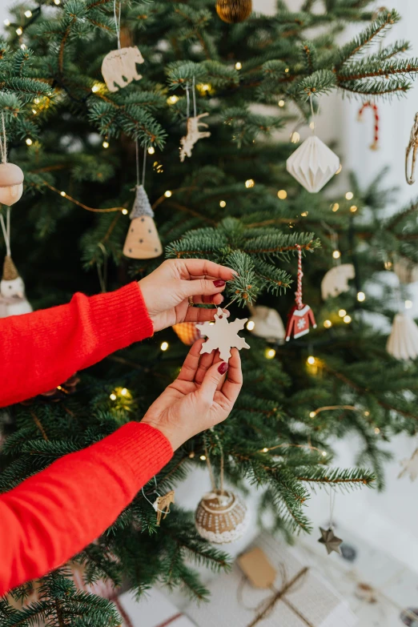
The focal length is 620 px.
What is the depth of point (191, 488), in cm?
114.6
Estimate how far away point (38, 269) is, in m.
1.218
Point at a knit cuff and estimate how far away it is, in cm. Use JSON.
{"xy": [121, 317], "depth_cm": 78.0}
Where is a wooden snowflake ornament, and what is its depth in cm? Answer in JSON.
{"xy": [223, 335], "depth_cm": 76.5}
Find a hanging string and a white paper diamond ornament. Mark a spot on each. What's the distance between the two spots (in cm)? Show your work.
Hanging string: at (299, 279), depth ≈ 83.4 cm
White paper diamond ornament: at (313, 164), depth ≈ 84.9 cm
Offset in the image plane ≈ 16.0 cm
Depth offset = 84.9 - 83.4 = 1.5 cm
Straight-line distance = sqrt(offset in the image plane^2 + depth offset^2) = sqrt(16.0^2 + 1.5^2) = 16.1 cm
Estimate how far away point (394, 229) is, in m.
1.103
